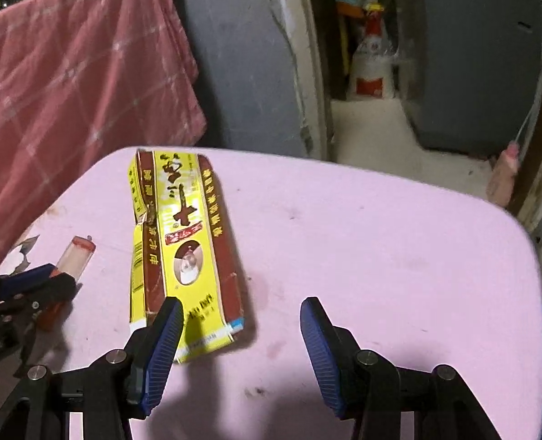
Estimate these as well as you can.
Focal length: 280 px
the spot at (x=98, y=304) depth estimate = 0.152 m
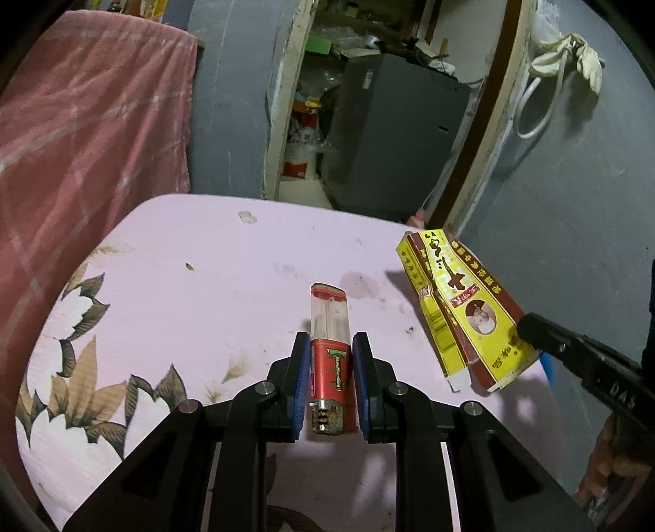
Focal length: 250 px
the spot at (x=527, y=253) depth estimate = 0.667 m
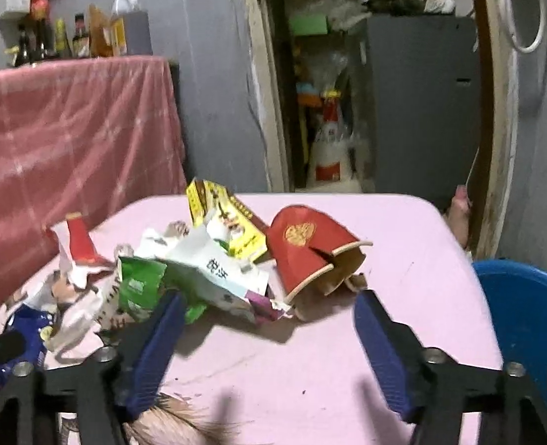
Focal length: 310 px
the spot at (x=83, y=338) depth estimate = 0.191 m
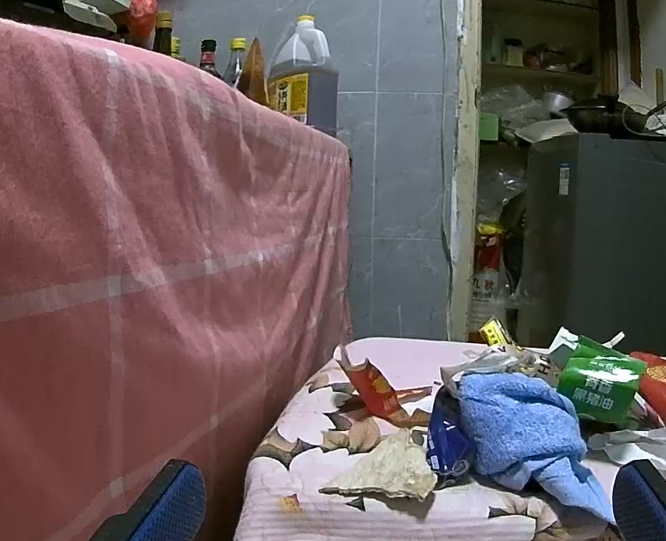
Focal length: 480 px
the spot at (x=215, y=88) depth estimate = 0.305 m
